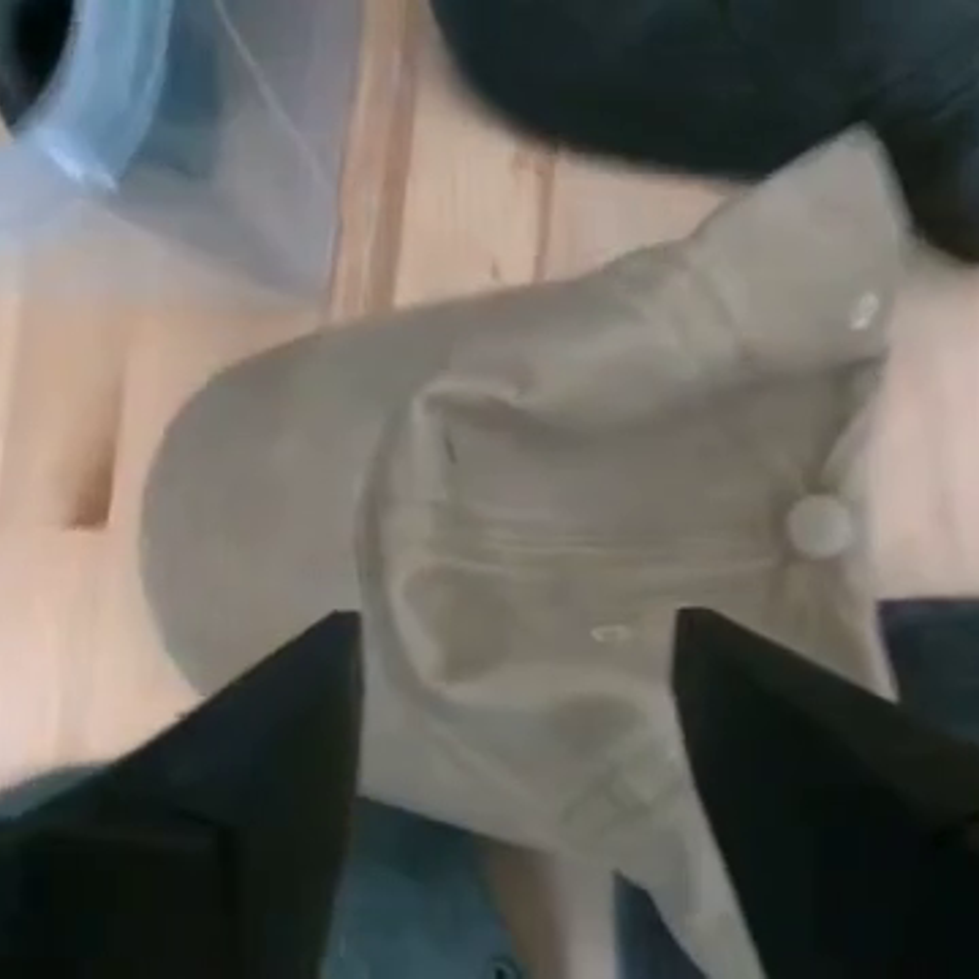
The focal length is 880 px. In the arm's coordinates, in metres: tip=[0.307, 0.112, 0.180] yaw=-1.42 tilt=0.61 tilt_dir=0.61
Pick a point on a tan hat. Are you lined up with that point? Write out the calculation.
Tan hat: pixel (591, 518)
Going straight down, the gripper lands at: (597, 646)
Error right in the image ≈ -0.002 m
Error up in the image ≈ 0.032 m
Image right, in the arm's axes = (cos(yaw), sin(yaw)) = (cos(-1.42), sin(-1.42)) = (0.150, -0.989)
Image up, in the arm's axes = (-sin(yaw), cos(yaw)) = (0.989, 0.150)
Move = error right × image right + error up × image up = -0.002 × (0.150, -0.989) + 0.032 × (0.989, 0.150) = (0.031, 0.007) m
Target = tip + move = (0.307, 0.112) + (0.031, 0.007) = (0.338, 0.119) m
Length of the move = √(0.031² + 0.007²) = 0.032 m
Lined up (within 0.02 m)? 0.032 ≥ 0.02, so no
